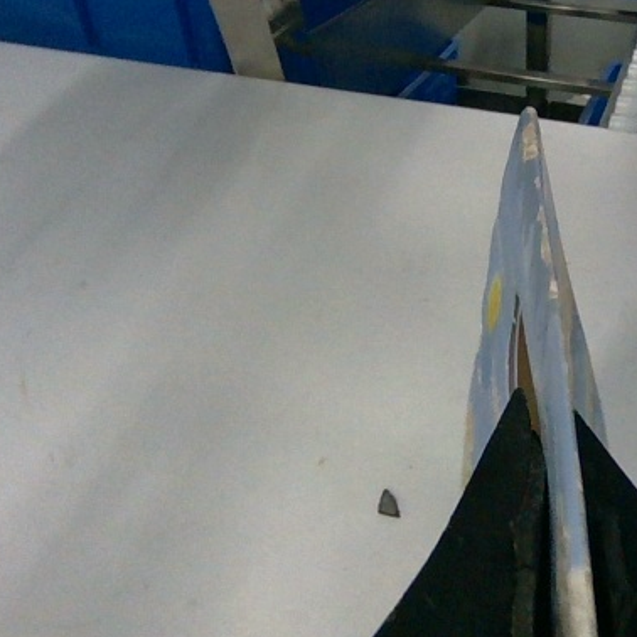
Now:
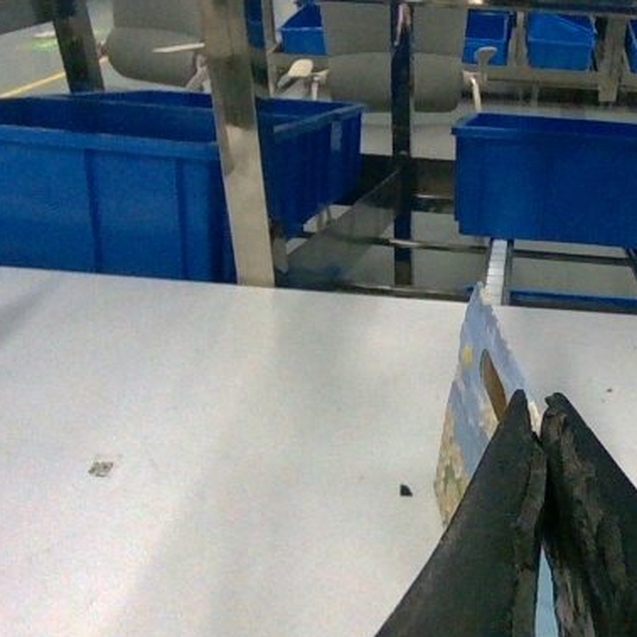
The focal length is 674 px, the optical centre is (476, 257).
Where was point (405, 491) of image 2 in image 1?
[388, 505]
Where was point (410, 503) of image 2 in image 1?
[392, 532]
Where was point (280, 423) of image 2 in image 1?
[226, 330]
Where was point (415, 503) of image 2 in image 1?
[401, 533]
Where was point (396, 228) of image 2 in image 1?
out of view
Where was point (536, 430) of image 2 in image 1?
on the gripper
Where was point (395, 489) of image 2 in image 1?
[372, 497]
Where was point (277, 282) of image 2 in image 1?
[287, 72]
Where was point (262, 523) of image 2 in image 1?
[143, 530]
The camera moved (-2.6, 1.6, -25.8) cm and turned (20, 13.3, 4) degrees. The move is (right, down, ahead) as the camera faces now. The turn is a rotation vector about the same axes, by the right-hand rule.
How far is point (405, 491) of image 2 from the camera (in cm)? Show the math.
Match in image 1: (388, 505)
Lens distortion: small
With the camera's turn undone = (388, 505) rotated by (-20, -13.3, -4) degrees = (210, 873)
Shift in y = 873 - 491 = 382 px
Pixels from centre = 873 - 257 = 616 px
Depth = (focal length · move down - pixels from centre · move ahead) / shift = (674 · 1.6 - 616 · (-25.8)) / 382 = (1078.4 - (-15892.8)) / 382 = 16971.2 / 382 = 44.4 cm
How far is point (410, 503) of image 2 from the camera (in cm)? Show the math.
Match in image 1: (392, 532)
Lens distortion: small
With the camera's turn undone = (392, 532) rotated by (-20, -13.3, -4) degrees = (215, 916)
Shift in y = 916 - 503 = 413 px
Pixels from centre = 916 - 257 = 659 px
Depth = (focal length · move down - pixels from centre · move ahead) / shift = (674 · 1.6 - 659 · (-25.8)) / 413 = (1078.4 - (-17002.2)) / 413 = 18080.6 / 413 = 43.8 cm
